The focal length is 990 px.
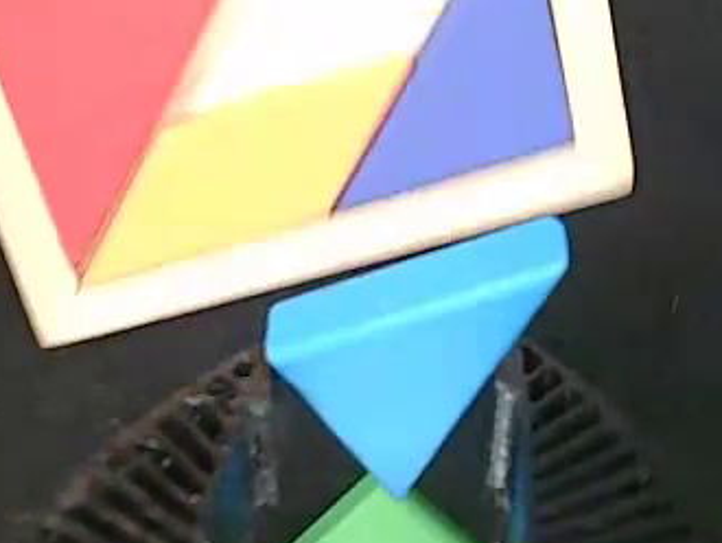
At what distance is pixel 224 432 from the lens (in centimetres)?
11.4

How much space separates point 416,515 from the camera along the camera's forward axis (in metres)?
0.221

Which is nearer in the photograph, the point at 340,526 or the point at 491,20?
the point at 491,20

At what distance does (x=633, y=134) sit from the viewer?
0.662ft

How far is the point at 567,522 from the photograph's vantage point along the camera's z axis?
0.322 feet

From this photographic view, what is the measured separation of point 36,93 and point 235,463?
9.7 centimetres

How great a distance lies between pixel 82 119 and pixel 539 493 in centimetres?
11.7

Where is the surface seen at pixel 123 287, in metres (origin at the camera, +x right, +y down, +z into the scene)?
(-0.046, 0.003, 0.194)

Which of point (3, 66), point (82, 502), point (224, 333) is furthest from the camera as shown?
point (224, 333)

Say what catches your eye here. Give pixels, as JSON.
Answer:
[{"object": "blue triangle", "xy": [416, 338]}]

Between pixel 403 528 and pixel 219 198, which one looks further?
pixel 403 528

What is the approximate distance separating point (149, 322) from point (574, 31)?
0.101m

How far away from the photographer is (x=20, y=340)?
19.9cm

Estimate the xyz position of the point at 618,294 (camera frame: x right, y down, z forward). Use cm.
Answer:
(5.5, 0.5, 21.4)

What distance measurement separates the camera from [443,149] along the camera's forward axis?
190mm

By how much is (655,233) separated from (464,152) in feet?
0.160

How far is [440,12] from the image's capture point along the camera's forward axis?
0.183 meters

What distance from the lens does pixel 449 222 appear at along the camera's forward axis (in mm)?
196
